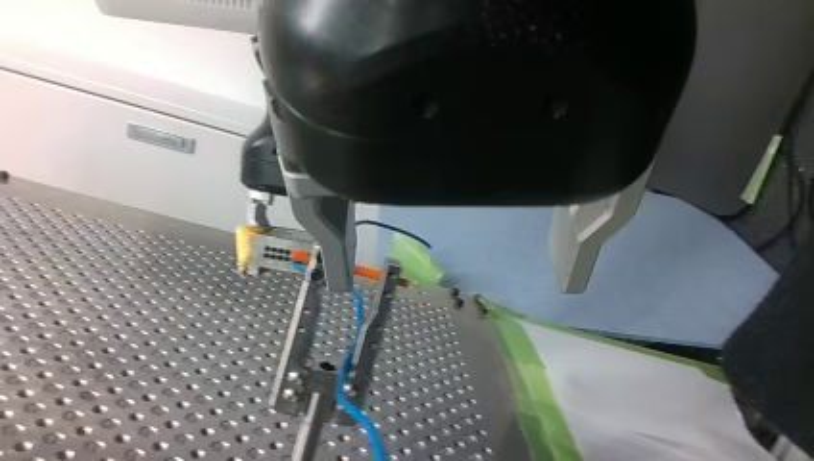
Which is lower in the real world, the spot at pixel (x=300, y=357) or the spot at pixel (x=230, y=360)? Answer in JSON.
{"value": "spot at pixel (x=230, y=360)"}

